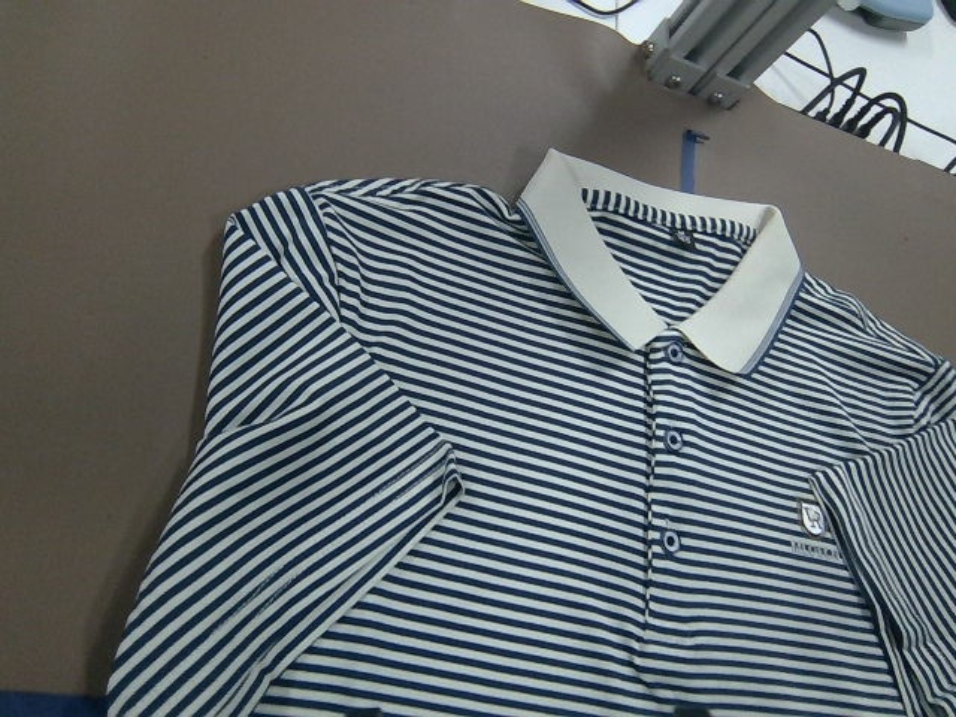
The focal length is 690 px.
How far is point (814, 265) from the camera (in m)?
0.427
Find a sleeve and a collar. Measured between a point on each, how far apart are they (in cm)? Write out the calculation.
Sleeve: pixel (320, 477), depth: about 27.5 cm
Collar: pixel (732, 329), depth: about 37.4 cm
Difference across the image: about 20.9 cm
Depth difference = 37.4 - 27.5 = 9.9 cm
Straight-line distance = sqrt(difference across the image^2 + depth difference^2) = sqrt(20.9^2 + 9.9^2) = 23.1 cm
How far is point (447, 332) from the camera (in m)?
0.322
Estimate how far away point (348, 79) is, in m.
0.352
